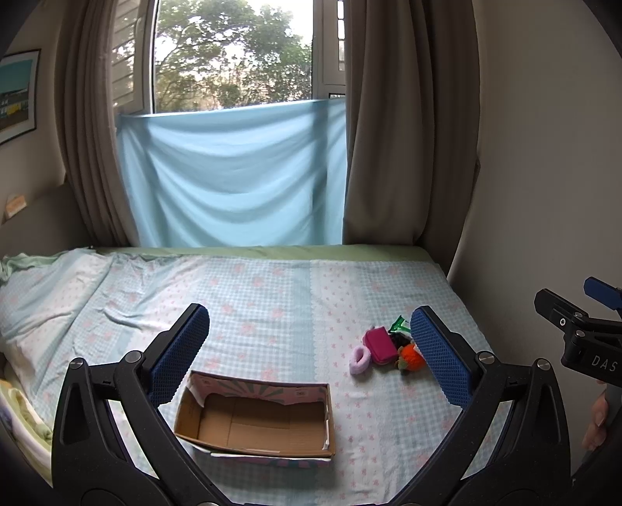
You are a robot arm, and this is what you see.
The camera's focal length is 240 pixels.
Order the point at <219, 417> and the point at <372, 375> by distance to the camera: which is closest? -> The point at <219, 417>.
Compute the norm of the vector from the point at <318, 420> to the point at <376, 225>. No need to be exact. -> ~80cm.
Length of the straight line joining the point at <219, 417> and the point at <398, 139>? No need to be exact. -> ~103cm.
